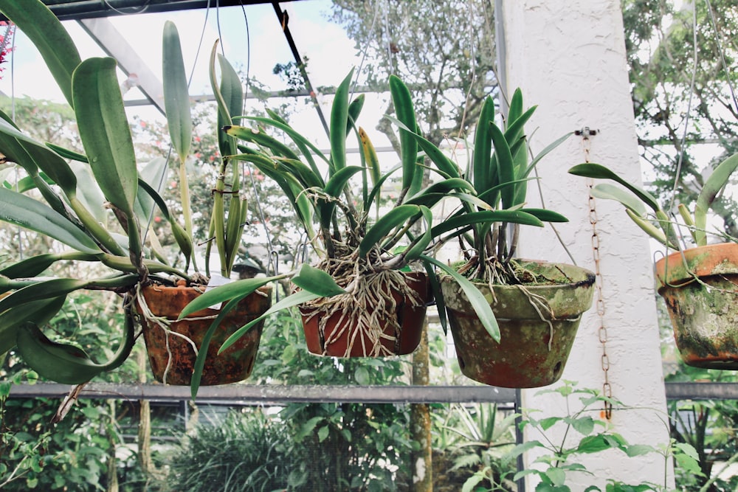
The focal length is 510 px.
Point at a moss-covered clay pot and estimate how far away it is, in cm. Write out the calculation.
Pixel: (521, 327)
Edge pixels: (459, 359), (593, 290)
Apparent span = √((593 − 459)² + (359 − 290)²) = 151 px
Physical span ≈ 16.1 cm
Depth = focal length × physical span ÷ apparent span = 510 × 16.1 ÷ 151 = 54.4 cm
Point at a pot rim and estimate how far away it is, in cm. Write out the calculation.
Pixel: (541, 286)
Edge pixels: (442, 280), (595, 276)
Apparent span = √((595 − 442)² + (280 − 276)²) = 153 px
Physical span ≈ 16.4 cm
Depth = focal length × physical span ÷ apparent span = 510 × 16.4 ÷ 153 = 54.7 cm
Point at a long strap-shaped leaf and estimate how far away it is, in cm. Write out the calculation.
Pixel: (107, 137)
Edge pixels: (88, 59), (136, 261)
Apparent span = √((136 − 88)² + (261 − 59)²) = 208 px
Physical span ≈ 19.8 cm
Depth = focal length × physical span ÷ apparent span = 510 × 19.8 ÷ 208 = 48.5 cm
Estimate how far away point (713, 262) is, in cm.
57.7
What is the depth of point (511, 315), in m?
0.534
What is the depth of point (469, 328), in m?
0.560
